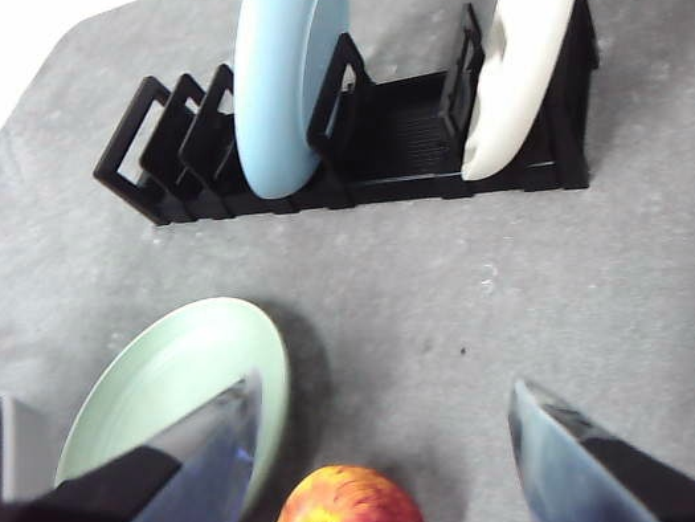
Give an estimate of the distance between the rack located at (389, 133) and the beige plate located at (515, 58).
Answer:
21.0 cm
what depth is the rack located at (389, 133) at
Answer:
48.3 cm
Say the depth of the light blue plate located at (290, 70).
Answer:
36.0 cm
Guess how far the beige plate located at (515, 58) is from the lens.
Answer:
27.9 cm
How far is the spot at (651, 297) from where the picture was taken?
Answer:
31.9 cm
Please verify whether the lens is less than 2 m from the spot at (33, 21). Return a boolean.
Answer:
true
